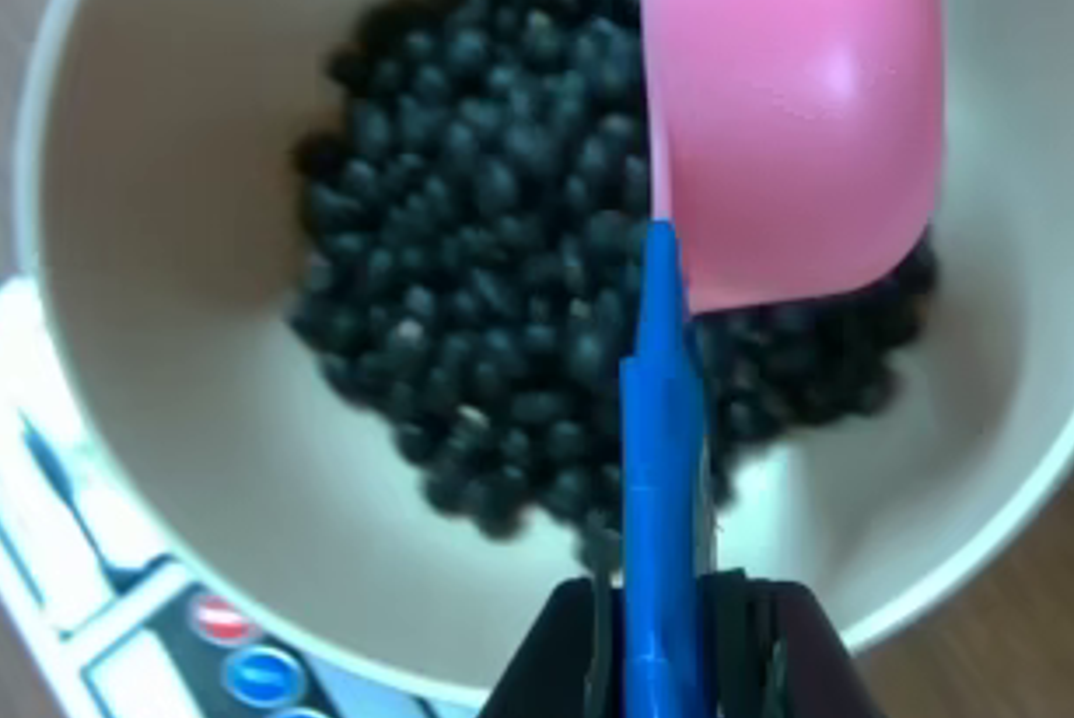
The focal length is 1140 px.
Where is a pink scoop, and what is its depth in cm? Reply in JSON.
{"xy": [792, 1], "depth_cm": 12.3}
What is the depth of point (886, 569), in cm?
16.2
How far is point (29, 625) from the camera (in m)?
0.230
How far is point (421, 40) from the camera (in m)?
0.221
